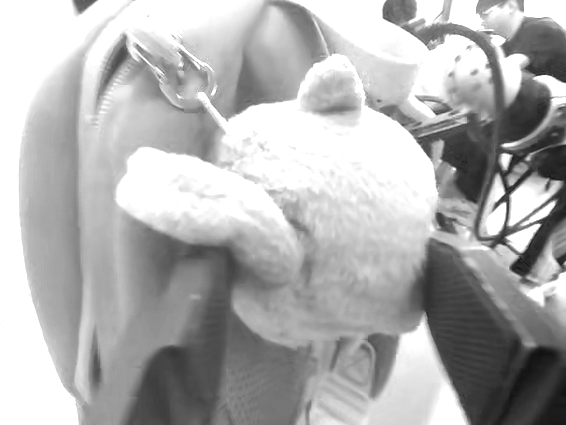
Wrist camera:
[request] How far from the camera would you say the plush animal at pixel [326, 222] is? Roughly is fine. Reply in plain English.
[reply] The distance between the camera and the plush animal at pixel [326, 222] comes out to 8 cm.
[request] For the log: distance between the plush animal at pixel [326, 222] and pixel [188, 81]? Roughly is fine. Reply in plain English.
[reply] Taking depth into account, the plush animal at pixel [326, 222] and pixel [188, 81] are 5 cm apart.
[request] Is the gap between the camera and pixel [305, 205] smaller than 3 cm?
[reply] No.
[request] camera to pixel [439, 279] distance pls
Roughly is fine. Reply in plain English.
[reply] Measured from the camera, pixel [439, 279] is 8 cm away.
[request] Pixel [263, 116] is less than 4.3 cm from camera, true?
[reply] No.
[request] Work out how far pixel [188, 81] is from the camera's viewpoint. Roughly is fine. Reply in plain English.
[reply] The picture puts pixel [188, 81] at a depth of 10 cm.
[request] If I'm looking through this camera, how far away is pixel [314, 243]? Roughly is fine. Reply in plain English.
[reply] The camera depth at pixel [314, 243] is 8 cm.
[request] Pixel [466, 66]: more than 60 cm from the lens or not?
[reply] No.
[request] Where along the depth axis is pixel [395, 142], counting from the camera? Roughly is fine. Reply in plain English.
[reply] As far as I can tell, pixel [395, 142] is 9 cm from the camera.
